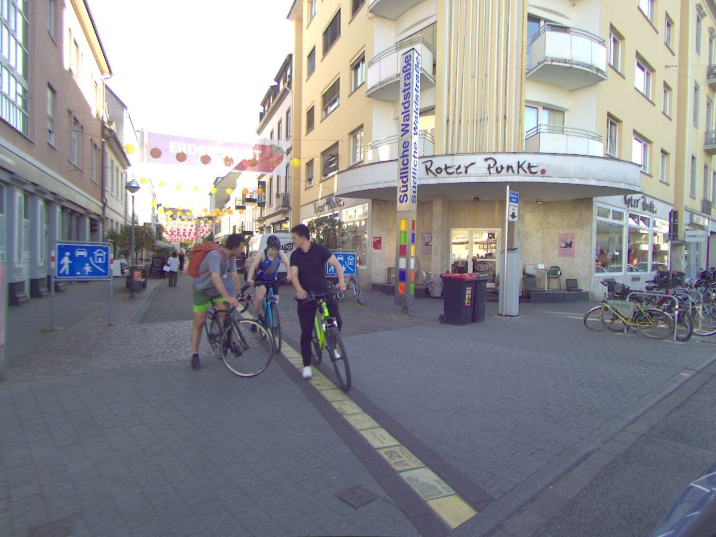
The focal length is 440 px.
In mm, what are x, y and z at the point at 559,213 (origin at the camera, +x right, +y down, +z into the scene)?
(7469, -1980, 16613)

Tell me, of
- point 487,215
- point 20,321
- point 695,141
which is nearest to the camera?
point 20,321

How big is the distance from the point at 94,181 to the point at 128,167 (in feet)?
56.9

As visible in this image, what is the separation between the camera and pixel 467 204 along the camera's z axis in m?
17.0

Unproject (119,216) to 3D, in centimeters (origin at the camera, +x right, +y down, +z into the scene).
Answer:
(-1767, -371, 3257)

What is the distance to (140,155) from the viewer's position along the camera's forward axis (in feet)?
57.3

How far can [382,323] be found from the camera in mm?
9203

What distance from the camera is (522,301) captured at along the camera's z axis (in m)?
13.9

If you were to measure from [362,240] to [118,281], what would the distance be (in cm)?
1157

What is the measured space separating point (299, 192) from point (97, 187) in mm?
11824

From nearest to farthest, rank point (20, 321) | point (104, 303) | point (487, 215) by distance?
point (20, 321) → point (104, 303) → point (487, 215)

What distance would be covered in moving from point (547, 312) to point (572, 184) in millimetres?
4751

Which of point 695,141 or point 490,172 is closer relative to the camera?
point 490,172

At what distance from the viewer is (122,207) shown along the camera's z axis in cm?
3411

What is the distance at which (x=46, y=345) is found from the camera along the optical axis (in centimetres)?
640

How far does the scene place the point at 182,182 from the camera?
26.8m

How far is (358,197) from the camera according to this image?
18.8 m

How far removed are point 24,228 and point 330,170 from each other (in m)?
14.0

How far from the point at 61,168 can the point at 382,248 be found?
1226 cm

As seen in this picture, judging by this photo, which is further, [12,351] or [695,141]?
[695,141]

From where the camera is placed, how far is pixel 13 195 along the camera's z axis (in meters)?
11.1

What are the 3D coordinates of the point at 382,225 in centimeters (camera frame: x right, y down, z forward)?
(100, -165, 1761)

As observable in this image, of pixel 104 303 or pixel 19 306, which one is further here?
pixel 104 303
